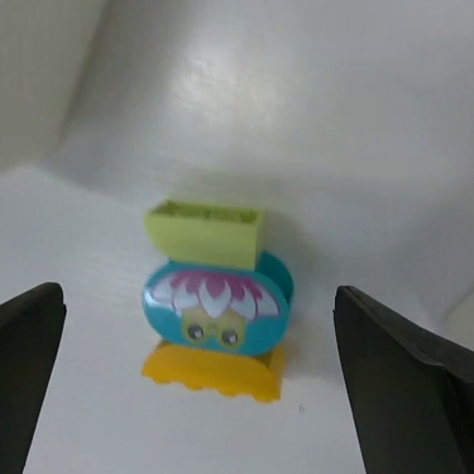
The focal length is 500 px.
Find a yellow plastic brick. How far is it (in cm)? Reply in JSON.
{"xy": [195, 233], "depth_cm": 20.4}
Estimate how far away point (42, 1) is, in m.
0.158
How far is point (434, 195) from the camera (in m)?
0.209
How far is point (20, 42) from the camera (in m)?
0.157
